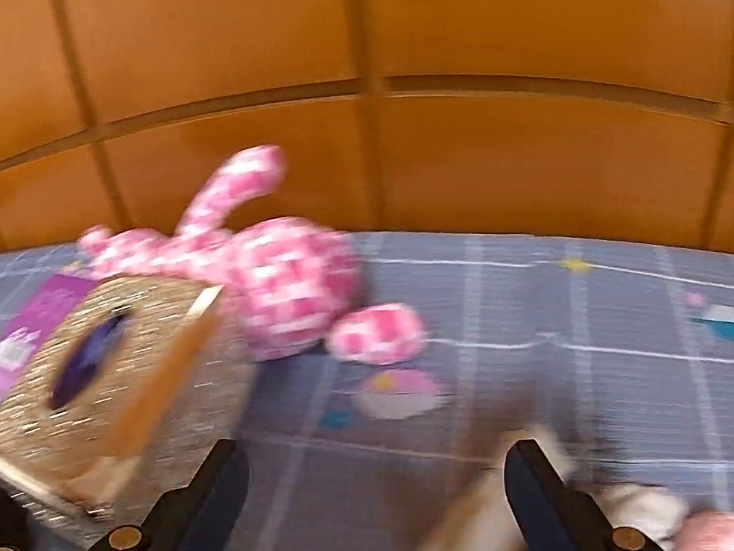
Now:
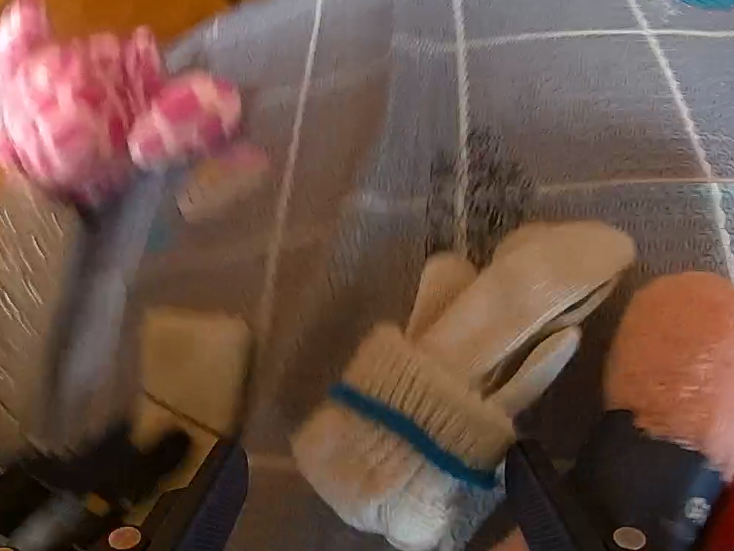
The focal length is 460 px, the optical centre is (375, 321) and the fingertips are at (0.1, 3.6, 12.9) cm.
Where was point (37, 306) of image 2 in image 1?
[214, 435]
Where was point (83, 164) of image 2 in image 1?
[299, 336]
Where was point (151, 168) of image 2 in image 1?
[334, 358]
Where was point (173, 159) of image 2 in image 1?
[360, 359]
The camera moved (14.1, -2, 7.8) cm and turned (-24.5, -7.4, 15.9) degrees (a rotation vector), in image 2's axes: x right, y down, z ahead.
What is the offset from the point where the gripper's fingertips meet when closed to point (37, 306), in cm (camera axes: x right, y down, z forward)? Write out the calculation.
Match in image 1: (214, 435)
Lens distortion: too large to triangulate
Depth by eye ≈ 21.9 cm
Right of the camera ≈ -20.1 cm
Down from the camera ≈ -0.9 cm
From the fingertips = (right, down, depth) - fingertips = (-20.1, -0.9, 21.9) - (0.1, 3.6, 12.9) = (-20.2, -4.5, 9.0) cm
Would the fingertips close on that exact spot? no
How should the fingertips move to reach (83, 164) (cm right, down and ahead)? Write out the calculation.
Match in image 1: (299, 336)
Lens distortion: too large to triangulate
Depth by eye ≈ 21.5 cm
Right of the camera ≈ -16.9 cm
Down from the camera ≈ -9.1 cm
From the fingertips = (right, down, depth) - fingertips = (-16.9, -9.1, 21.5) - (0.1, 3.6, 12.9) = (-17.0, -12.7, 8.6) cm
Would the fingertips close on that exact spot? no
